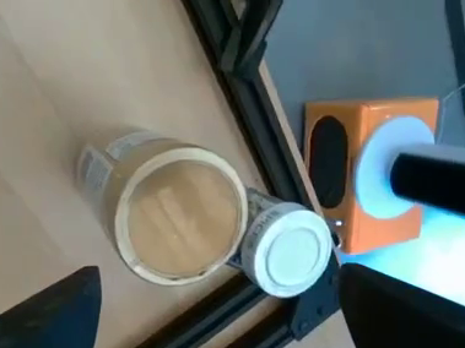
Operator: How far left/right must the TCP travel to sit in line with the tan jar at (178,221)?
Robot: About 1.1 centimetres left.
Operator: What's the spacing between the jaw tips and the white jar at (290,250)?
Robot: 9.4 centimetres from the fingertips.
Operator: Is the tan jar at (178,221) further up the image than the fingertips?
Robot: Yes.
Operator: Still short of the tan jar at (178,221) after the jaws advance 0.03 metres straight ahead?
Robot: yes
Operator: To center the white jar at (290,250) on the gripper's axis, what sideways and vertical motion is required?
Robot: The gripper should go 4.3 centimetres right and 2.5 centimetres down.
